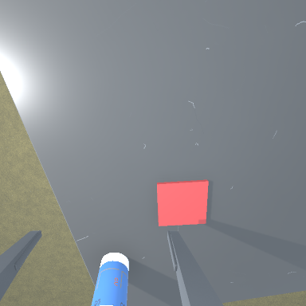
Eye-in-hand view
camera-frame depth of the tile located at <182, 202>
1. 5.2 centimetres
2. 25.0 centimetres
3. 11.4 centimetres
2. 25.0 centimetres
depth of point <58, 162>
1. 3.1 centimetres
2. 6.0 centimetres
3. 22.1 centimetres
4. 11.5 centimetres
3. 22.1 centimetres
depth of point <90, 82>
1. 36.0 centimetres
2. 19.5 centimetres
2. 19.5 centimetres
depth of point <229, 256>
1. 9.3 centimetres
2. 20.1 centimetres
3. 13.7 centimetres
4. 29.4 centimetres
4. 29.4 centimetres
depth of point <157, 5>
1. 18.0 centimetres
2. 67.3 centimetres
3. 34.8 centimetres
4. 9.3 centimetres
1. 18.0 centimetres
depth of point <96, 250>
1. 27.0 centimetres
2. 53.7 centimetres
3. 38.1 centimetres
1. 27.0 centimetres
